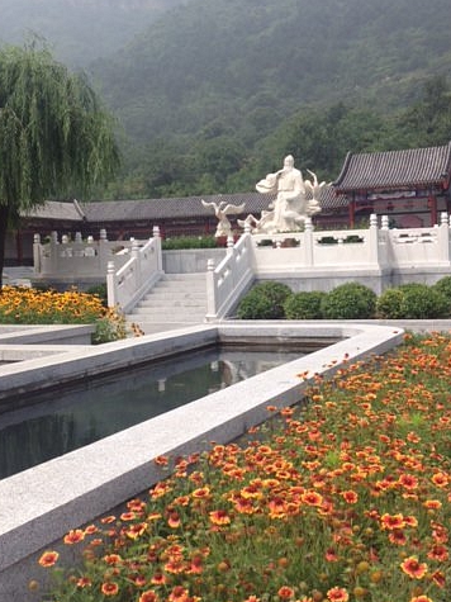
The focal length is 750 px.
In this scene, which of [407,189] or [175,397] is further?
[407,189]

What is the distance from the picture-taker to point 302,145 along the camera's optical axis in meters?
45.0

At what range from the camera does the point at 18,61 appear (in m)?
15.7

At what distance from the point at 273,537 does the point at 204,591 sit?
0.28 metres

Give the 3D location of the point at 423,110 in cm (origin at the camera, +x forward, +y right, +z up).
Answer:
(4411, 1183, 1134)

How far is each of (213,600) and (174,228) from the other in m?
29.8

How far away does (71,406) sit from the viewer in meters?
6.47

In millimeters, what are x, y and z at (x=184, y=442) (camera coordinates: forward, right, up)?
(3693, -199, -689)

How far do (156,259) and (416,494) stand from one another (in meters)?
14.8

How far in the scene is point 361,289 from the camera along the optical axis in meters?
14.4

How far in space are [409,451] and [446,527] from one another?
0.76 metres

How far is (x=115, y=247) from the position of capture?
727 inches

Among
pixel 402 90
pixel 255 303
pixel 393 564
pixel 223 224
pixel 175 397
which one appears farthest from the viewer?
pixel 402 90

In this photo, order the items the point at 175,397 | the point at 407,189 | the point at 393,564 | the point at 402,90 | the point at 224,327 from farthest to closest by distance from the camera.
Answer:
the point at 402,90 → the point at 407,189 → the point at 224,327 → the point at 175,397 → the point at 393,564

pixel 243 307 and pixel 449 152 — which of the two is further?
pixel 449 152

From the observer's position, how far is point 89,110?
16.3m

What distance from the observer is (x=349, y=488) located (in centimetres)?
295

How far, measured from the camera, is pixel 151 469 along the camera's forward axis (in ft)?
11.0

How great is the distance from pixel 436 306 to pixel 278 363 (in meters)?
6.05

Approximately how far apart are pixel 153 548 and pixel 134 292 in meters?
13.6

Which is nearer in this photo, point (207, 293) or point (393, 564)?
point (393, 564)

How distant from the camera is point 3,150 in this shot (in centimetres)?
1494

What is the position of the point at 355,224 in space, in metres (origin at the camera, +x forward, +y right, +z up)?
(29.62, 5.16, 3.02)
